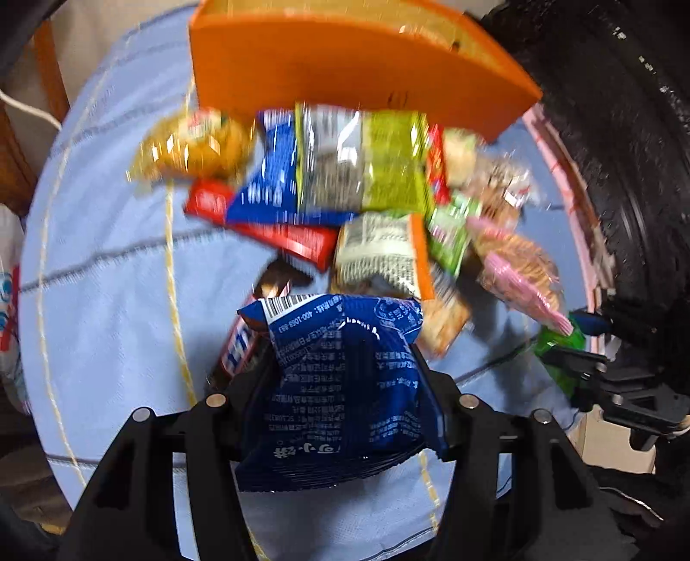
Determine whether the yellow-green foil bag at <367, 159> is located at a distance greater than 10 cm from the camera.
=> yes
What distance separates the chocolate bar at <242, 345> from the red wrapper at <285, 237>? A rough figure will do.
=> roughly 8 cm
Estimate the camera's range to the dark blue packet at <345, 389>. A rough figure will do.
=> roughly 9 cm
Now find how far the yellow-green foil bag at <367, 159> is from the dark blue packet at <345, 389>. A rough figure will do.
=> roughly 14 cm
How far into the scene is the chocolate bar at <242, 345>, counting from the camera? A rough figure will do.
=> roughly 16 cm
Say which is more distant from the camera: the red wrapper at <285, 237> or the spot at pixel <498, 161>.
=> the spot at pixel <498, 161>
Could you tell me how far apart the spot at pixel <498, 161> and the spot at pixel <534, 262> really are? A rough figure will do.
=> roughly 16 cm
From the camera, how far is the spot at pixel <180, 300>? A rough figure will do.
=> roughly 16 cm
